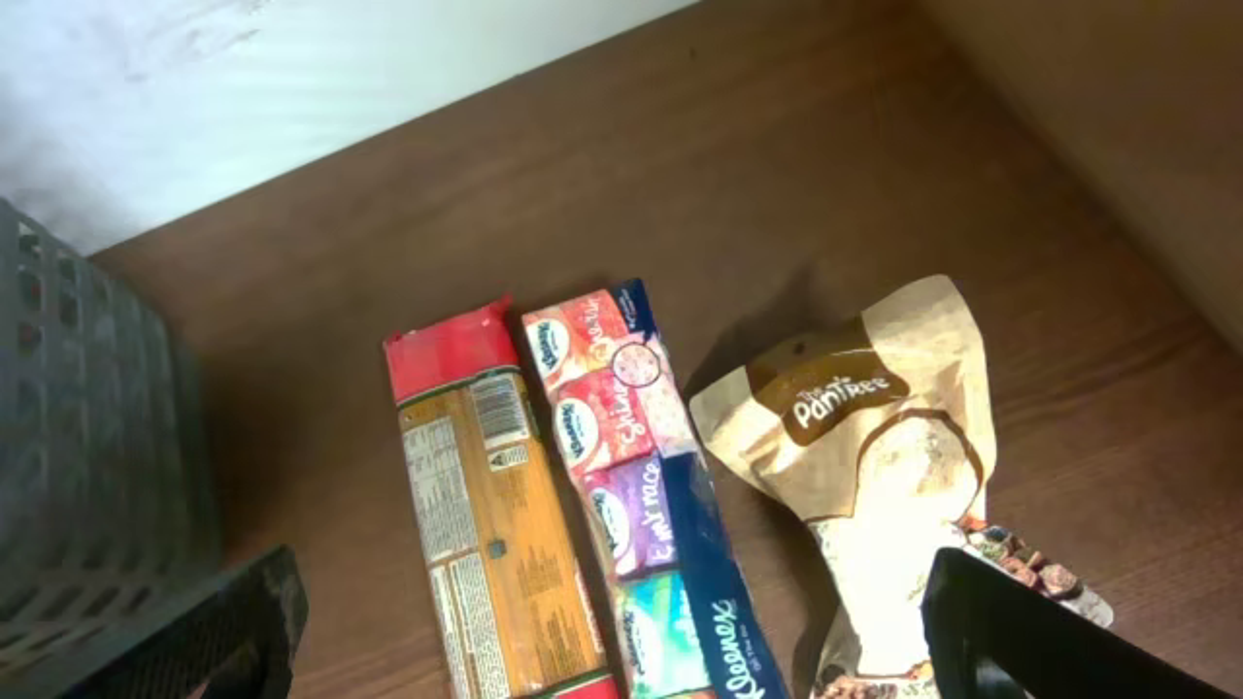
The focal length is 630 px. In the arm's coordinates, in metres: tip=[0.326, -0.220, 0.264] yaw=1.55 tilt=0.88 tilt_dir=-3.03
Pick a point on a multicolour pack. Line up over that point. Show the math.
Multicolour pack: at (692, 643)
Spot straight below the gripper: (686, 621)
Offset right in the image: about 0.002 m
Offset up in the image: about -0.009 m
Image right, in the arm's axes = (cos(yaw), sin(yaw)) = (cos(1.55), sin(1.55)) = (0.021, 1.000)
Image up, in the arm's axes = (-sin(yaw), cos(yaw)) = (-1.000, 0.021)
Move = offset right * image right + offset up * image up = 0.002 * (0.021, 1.000) + (-0.009) * (-1.000, 0.021) = (0.009, 0.002) m
Goal = tip + move = (0.326, -0.220) + (0.009, 0.002) = (0.335, -0.218) m
Length of the move = sqrt(0.009^2 + 0.002^2) = 0.009 m
Lined up already (within 0.02 m)? 0.009 < 0.02, so yes
